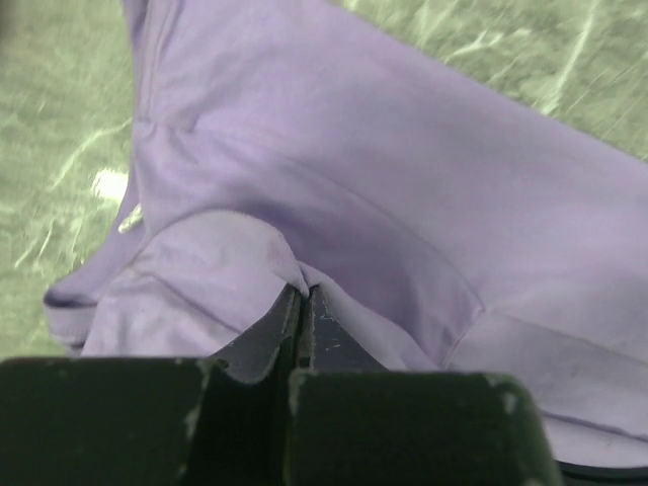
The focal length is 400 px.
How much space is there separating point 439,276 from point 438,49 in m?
0.13

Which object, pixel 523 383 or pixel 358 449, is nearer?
pixel 358 449

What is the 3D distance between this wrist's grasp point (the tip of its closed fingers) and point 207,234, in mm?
84

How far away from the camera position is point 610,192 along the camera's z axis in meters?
0.24

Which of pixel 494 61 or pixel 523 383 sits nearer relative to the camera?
pixel 494 61

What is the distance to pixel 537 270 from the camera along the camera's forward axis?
0.840 feet

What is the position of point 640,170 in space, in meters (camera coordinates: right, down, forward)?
(0.192, -0.045, 0.237)

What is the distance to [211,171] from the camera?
0.21 metres

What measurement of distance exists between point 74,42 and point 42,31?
0.049ft

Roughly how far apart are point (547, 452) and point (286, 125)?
8.03 inches

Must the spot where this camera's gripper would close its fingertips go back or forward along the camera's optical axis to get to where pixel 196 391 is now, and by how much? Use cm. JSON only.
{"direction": "back", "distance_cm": 11.6}

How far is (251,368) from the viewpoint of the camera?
2.88 inches

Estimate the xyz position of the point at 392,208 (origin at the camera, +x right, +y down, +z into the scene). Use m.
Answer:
(0.041, -0.022, 0.234)

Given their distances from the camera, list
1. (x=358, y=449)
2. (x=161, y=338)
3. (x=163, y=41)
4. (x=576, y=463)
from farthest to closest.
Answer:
(x=576, y=463) → (x=161, y=338) → (x=163, y=41) → (x=358, y=449)

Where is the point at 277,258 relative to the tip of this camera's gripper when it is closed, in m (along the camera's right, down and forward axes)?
(-0.014, -0.012, 0.032)

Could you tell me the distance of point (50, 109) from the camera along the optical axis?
0.20 m

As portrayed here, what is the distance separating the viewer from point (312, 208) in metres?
0.23

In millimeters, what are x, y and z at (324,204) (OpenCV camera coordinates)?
(1, -24, 228)

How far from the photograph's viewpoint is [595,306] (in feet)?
0.89

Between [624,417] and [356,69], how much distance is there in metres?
0.33

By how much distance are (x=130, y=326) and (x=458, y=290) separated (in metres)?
0.20

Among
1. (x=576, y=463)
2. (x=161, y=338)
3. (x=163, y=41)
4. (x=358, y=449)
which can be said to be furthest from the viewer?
(x=576, y=463)

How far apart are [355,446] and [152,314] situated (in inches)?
7.96

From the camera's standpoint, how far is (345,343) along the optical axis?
0.09 m

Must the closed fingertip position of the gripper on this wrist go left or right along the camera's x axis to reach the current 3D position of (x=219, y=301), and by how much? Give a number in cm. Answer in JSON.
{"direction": "left", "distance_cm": 4.5}

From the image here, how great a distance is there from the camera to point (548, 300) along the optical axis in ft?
0.87
